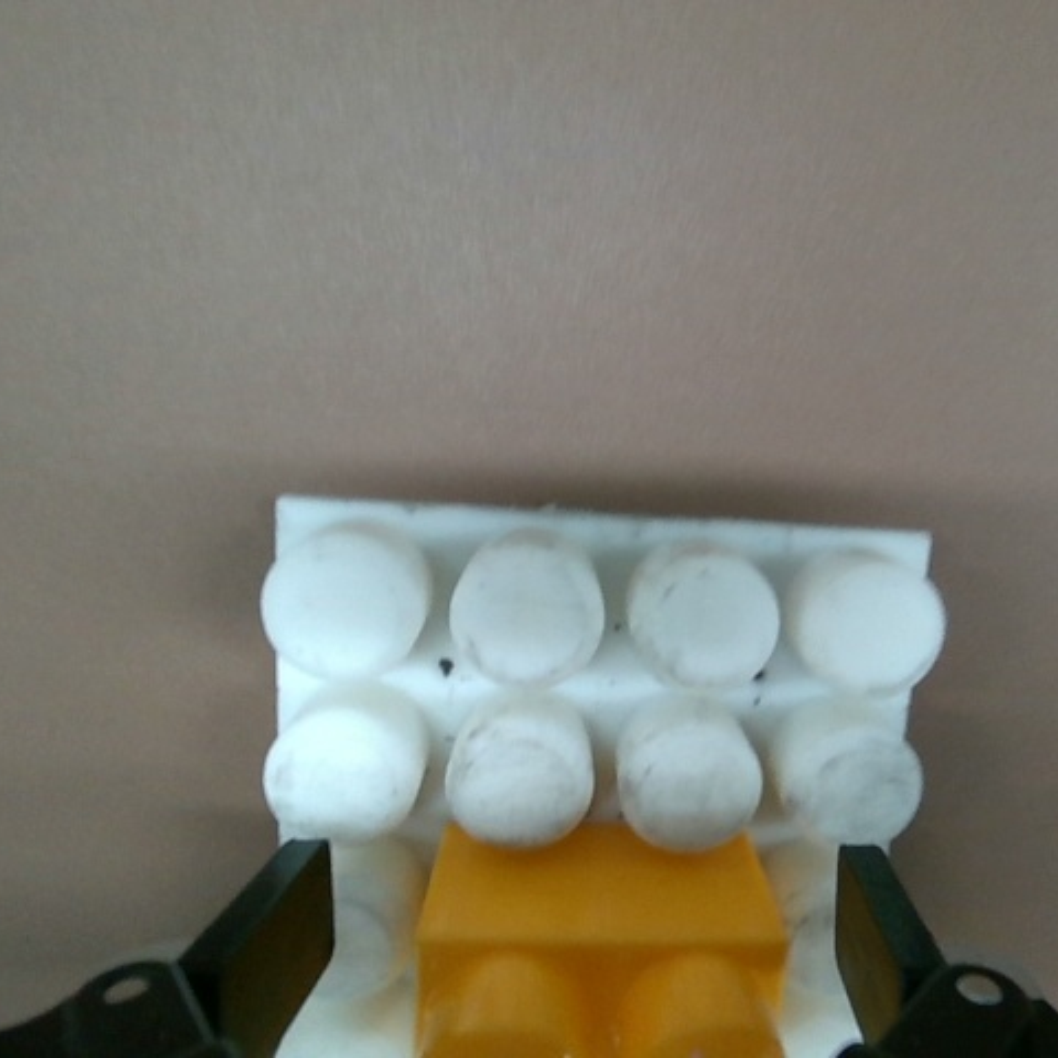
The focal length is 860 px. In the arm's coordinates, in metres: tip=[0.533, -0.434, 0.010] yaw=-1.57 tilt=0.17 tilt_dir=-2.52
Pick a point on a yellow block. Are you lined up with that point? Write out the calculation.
Yellow block: pixel (594, 946)
Where the gripper would land: (588, 861)
Gap right in the picture ≈ -0.001 m
Gap up in the picture ≈ 0.003 m
Picture right, in the arm's axes = (cos(yaw), sin(yaw)) = (cos(-1.57), sin(-1.57)) = (0.001, -1.000)
Picture up, in the arm's axes = (-sin(yaw), cos(yaw)) = (1.000, 0.001)
Move = gap right × picture right + gap up × picture up = -0.001 × (0.001, -1.000) + 0.003 × (1.000, 0.001) = (0.003, 0.001) m
New position = tip + move = (0.533, -0.434) + (0.003, 0.001) = (0.536, -0.433) m
Distance to move = √(0.003² + 0.001²) = 0.003 m
Lined up (within 0.02 m)? 0.003 < 0.02, so yes
